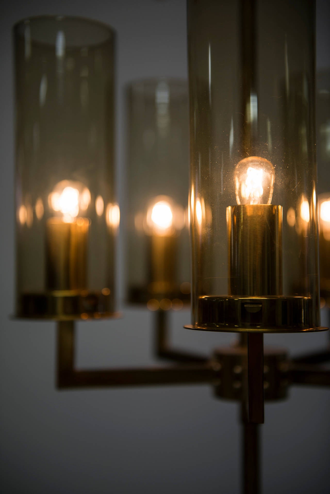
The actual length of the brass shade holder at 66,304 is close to 77 millimeters.
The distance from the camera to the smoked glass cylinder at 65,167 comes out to 658 millimeters.
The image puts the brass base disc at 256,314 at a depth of 478 millimeters.
